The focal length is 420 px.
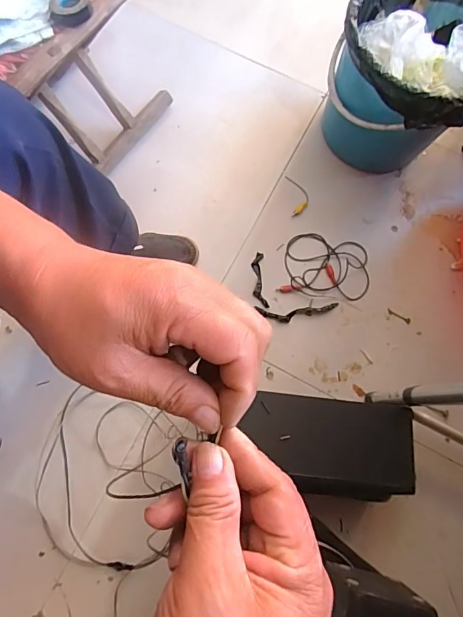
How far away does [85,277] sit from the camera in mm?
196

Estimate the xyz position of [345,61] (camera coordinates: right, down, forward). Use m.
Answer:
(0.196, -0.430, 0.717)

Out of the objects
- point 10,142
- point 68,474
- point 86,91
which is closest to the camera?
point 10,142

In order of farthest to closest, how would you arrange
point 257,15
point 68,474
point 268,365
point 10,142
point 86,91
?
point 257,15
point 86,91
point 268,365
point 68,474
point 10,142

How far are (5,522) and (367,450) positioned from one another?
0.59m

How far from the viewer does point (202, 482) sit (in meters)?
0.20

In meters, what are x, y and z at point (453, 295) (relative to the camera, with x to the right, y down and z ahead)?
(0.412, -0.028, 0.812)

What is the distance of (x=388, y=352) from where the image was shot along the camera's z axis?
30.41 inches

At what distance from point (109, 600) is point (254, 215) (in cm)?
67.1

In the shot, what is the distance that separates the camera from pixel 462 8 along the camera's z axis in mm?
694

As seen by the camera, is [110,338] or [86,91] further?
[86,91]

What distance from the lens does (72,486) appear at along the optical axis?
0.66 meters

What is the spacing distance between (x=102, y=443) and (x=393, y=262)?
2.011 ft

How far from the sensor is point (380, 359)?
2.519ft

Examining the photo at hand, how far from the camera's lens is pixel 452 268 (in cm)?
81.9

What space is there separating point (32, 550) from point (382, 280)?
730 millimetres

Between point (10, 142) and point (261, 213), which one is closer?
point (10, 142)

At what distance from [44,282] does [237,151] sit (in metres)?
0.74

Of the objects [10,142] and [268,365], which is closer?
[10,142]

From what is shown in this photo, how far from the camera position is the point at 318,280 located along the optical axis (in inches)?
31.03

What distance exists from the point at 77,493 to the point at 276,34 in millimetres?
1017

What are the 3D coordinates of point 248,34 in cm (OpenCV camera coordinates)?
(3.9, -63.6, 94.0)

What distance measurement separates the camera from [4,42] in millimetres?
505
